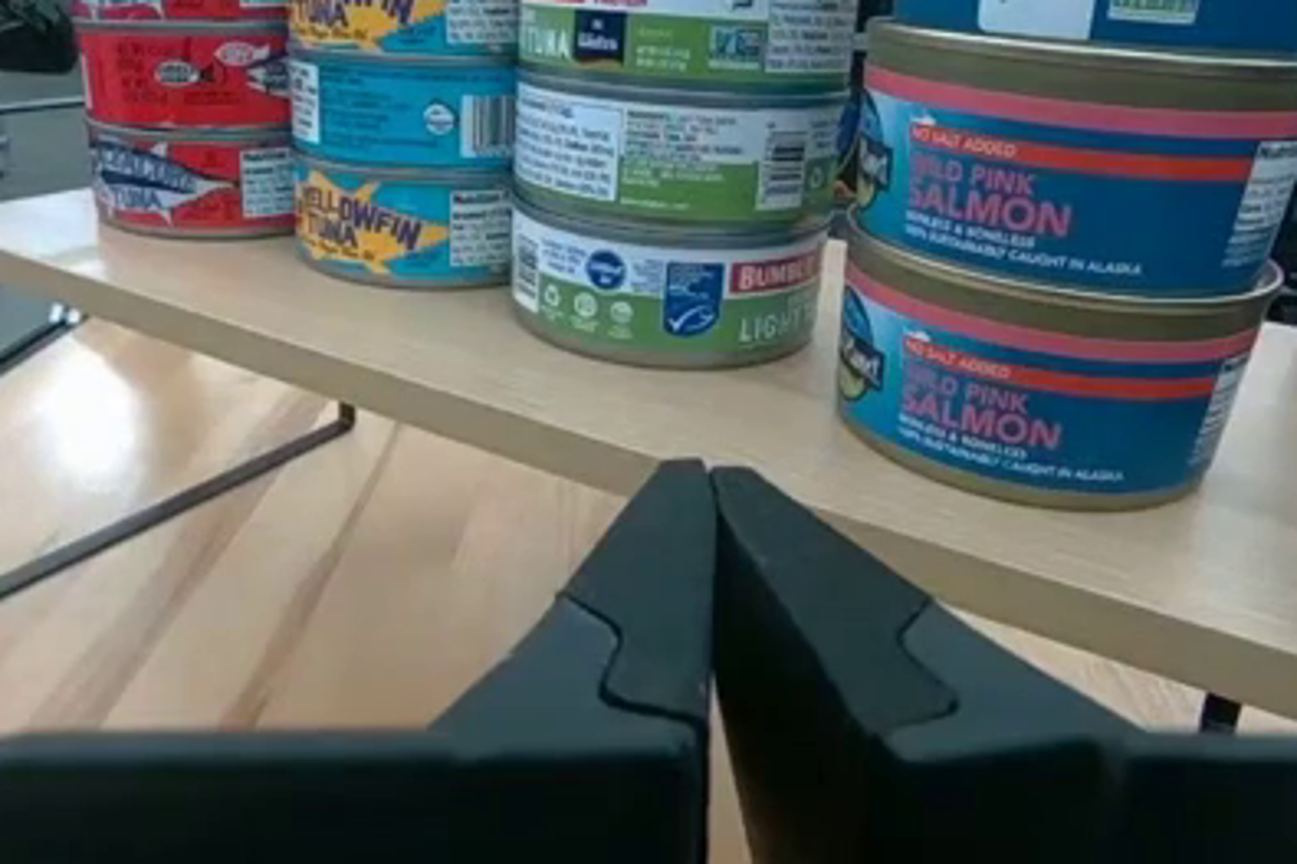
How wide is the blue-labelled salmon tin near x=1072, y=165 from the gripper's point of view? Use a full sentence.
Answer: The real width of the blue-labelled salmon tin near x=1072, y=165 is roughly 4.0 centimetres.
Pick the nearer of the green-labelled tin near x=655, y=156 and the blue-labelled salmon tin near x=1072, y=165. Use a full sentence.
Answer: Measured from the camera, the closer of the green-labelled tin near x=655, y=156 and the blue-labelled salmon tin near x=1072, y=165 is the blue-labelled salmon tin.
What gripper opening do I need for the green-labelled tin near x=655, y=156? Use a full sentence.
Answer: Edge to edge, the green-labelled tin near x=655, y=156 spans 2.9 centimetres.
